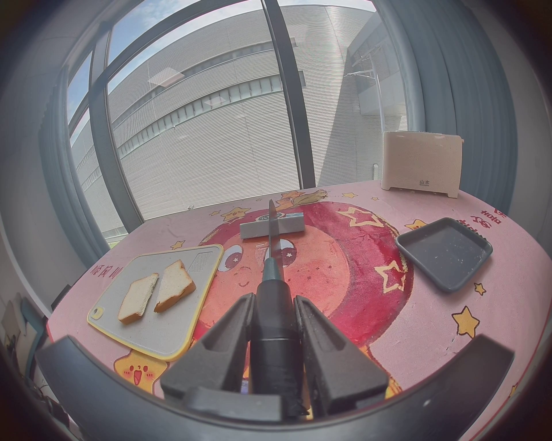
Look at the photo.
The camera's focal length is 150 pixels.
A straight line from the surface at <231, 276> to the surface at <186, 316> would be 77 millimeters long.
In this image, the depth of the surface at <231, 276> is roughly 193 millimeters.
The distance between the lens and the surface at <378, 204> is 289 millimeters.
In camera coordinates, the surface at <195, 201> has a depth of 982 millimeters.
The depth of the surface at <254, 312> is 75 millimeters.
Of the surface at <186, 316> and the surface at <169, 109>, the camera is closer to the surface at <186, 316>.
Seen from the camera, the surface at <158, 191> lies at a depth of 957 millimeters.
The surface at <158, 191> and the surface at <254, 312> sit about 1278 millimeters from each other.
